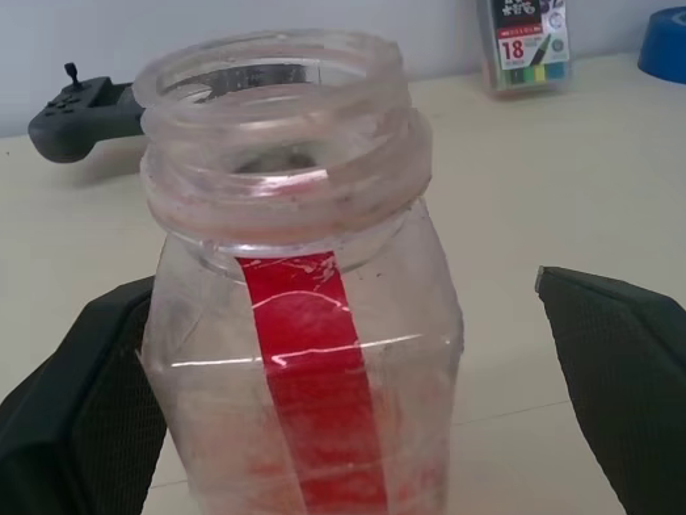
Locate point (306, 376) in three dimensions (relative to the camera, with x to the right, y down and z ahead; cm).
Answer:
(-0.5, 1.6, 6.8)

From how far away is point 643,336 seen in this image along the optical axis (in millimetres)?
72

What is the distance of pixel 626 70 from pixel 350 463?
1.788ft

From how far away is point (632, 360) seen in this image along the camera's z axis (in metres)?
0.074

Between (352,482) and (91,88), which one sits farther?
(91,88)

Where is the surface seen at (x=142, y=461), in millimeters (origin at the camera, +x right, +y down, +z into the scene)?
(-28, 29, 73)

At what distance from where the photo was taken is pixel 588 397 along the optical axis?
86mm

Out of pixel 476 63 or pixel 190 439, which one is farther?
pixel 476 63

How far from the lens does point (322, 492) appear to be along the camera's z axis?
82mm

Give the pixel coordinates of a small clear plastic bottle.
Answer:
(299, 358)

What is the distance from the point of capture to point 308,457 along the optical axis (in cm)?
7.7

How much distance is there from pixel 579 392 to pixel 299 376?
5.0cm

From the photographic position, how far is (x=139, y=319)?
7.5 cm

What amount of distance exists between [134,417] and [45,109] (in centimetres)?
35.8

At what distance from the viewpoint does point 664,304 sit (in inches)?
3.00

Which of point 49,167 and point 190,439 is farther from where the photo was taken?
point 49,167

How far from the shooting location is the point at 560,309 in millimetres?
95

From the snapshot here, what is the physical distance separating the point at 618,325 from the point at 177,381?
6.4 cm
